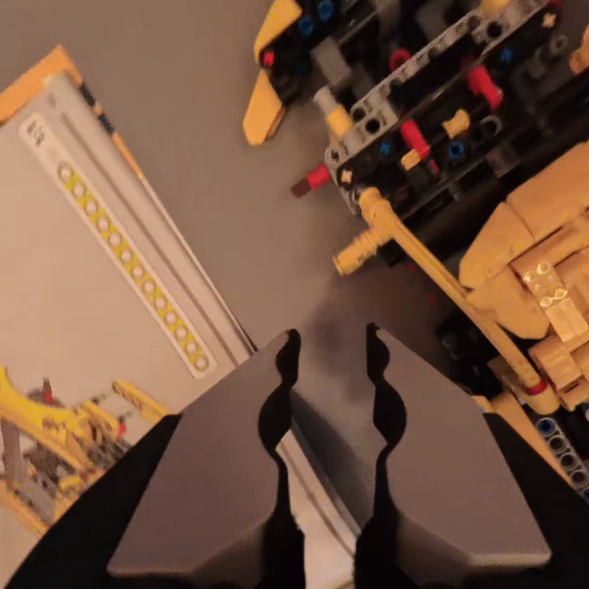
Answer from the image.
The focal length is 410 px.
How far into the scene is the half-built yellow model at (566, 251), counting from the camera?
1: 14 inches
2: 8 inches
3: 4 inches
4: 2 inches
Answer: 3
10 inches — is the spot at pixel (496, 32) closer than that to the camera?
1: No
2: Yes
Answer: 2
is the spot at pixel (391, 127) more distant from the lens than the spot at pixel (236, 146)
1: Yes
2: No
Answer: 2
